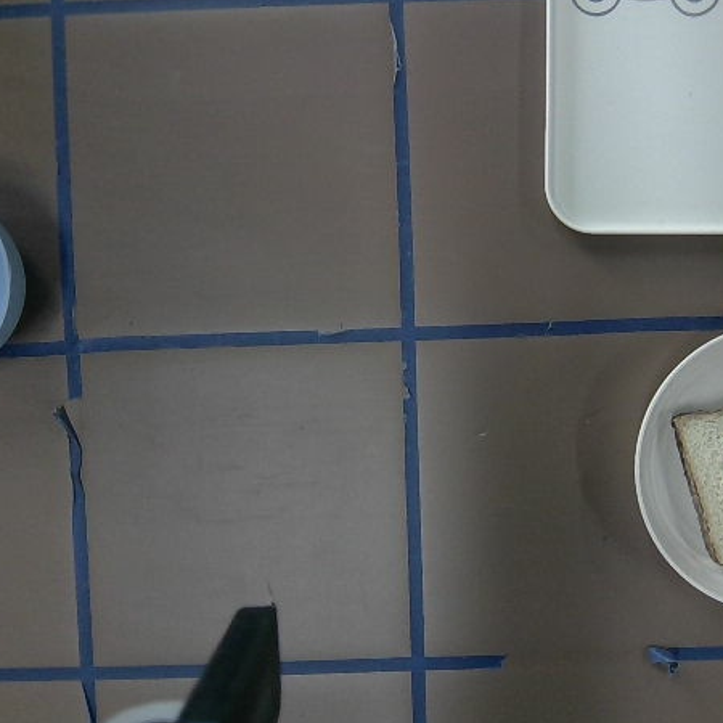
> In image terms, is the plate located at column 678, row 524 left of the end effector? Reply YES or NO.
NO.
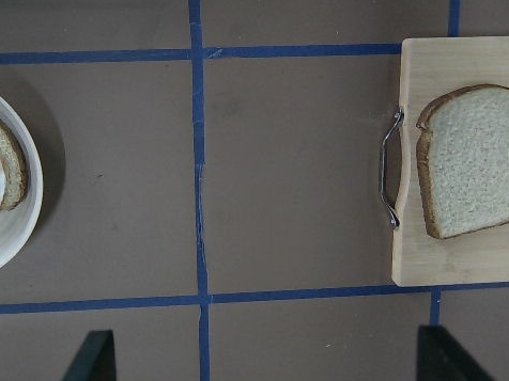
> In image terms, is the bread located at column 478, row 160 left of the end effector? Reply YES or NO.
NO.
